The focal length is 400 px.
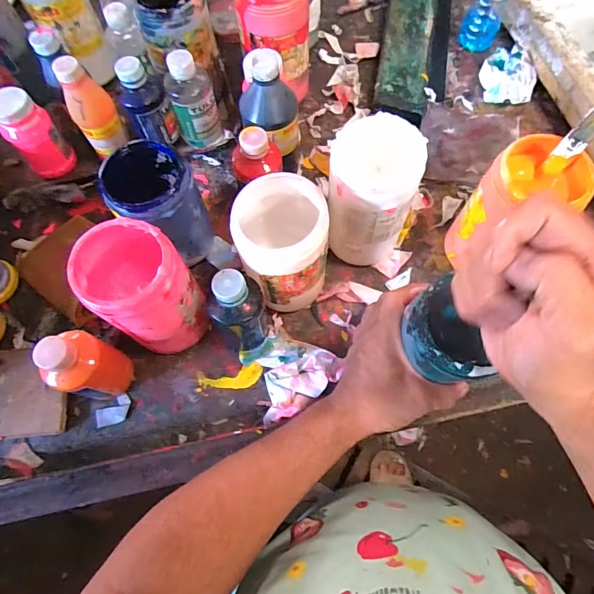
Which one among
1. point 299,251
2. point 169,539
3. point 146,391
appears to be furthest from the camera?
point 146,391

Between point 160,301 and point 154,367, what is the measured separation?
14.0 centimetres

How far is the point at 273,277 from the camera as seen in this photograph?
405 mm

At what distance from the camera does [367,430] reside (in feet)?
1.26

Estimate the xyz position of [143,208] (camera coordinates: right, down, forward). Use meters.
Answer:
(-0.155, -0.090, 0.409)

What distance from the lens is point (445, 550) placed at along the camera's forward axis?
12.13 inches

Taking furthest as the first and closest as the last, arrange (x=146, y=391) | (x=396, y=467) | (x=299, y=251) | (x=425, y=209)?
1. (x=396, y=467)
2. (x=425, y=209)
3. (x=146, y=391)
4. (x=299, y=251)

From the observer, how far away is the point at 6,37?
22.00 inches

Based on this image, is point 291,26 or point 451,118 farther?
point 451,118

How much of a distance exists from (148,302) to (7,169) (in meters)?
0.47

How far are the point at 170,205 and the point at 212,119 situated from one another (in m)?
0.23

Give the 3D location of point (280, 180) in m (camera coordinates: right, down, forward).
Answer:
(-0.016, -0.116, 0.403)

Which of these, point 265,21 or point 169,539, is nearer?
point 169,539

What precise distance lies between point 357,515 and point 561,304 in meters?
0.27

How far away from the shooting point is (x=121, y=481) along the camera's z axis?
45.6cm

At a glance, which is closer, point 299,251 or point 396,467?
point 299,251

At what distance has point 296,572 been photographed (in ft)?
1.07

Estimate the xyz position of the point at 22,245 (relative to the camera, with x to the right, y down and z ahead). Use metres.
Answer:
(-0.386, -0.072, 0.569)

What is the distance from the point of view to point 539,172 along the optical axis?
413mm

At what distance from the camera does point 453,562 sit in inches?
11.71

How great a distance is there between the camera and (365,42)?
0.69 metres

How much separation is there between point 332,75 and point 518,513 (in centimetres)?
137.1

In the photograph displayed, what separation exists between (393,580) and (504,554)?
3.87 inches
